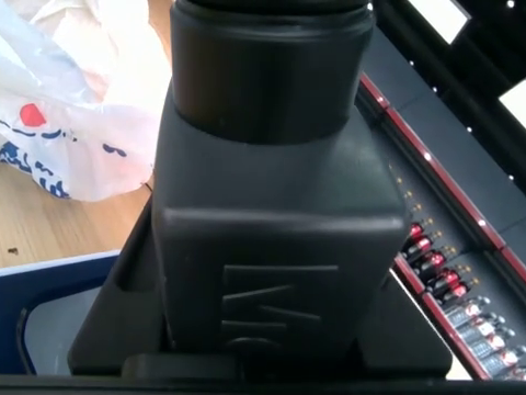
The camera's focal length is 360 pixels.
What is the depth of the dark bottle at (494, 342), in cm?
173.9
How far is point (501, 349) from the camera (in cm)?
172.8
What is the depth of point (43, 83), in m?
0.125
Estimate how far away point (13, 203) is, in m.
0.216
